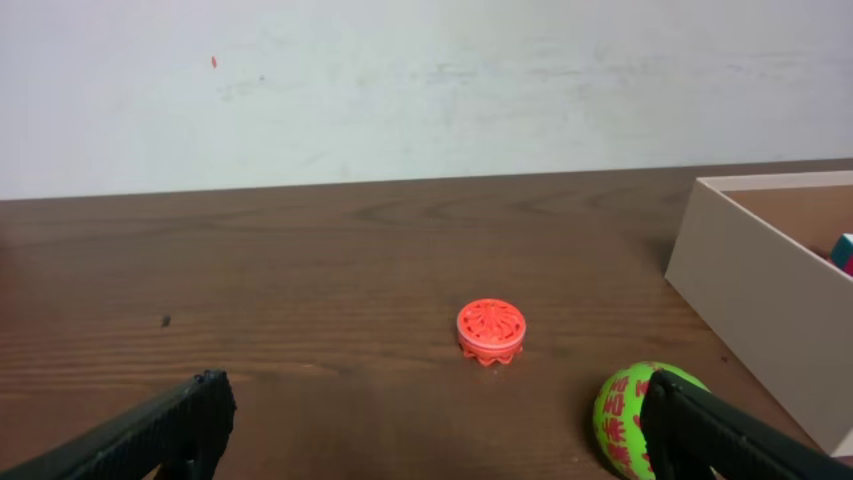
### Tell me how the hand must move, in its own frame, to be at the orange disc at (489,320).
45 mm to the right / 129 mm down / 201 mm forward.

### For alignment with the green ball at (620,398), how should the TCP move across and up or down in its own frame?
103 mm to the right / 106 mm down.

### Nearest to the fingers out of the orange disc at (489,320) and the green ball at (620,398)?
The green ball.

